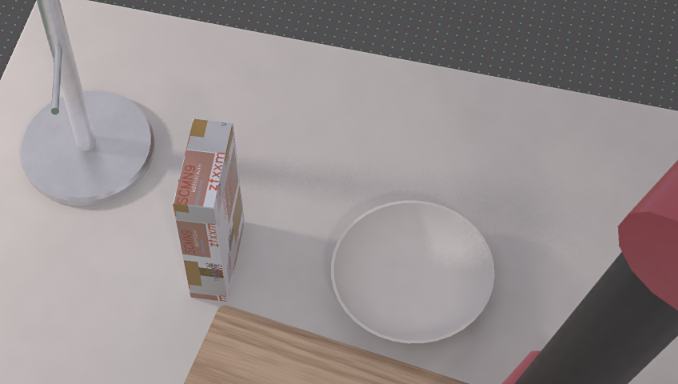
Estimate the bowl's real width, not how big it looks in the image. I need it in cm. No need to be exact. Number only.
16

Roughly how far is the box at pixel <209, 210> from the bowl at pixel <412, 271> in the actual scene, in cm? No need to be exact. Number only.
25

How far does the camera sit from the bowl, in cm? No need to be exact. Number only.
145

